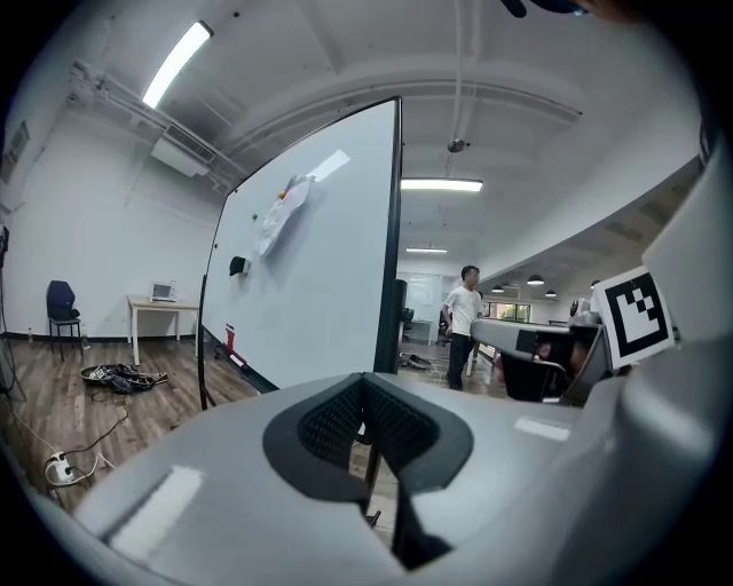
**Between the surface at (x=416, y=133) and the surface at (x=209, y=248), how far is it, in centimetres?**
387.1 centimetres

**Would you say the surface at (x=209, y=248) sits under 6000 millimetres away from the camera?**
yes

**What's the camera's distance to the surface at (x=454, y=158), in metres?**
2.203 metres

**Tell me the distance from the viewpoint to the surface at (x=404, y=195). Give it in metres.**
3.471 metres

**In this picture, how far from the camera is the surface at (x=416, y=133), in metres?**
1.896 metres

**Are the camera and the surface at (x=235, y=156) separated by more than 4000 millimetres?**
no

